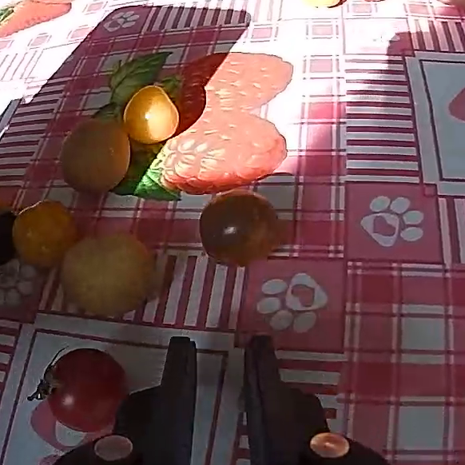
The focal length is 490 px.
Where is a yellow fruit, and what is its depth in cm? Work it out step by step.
Pixel: (150, 117)
Edge pixels: (133, 95), (165, 140)
Size in the image = √((165 - 133)² + (140 - 95)²) = 55 px
Real size ≈ 2.0 cm
Distance = focal length · real size / size in the image = 490 · 2.0 / 55 = 17.8 cm
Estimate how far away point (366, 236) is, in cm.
14.2
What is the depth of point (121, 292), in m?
0.132
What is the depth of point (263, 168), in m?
0.164
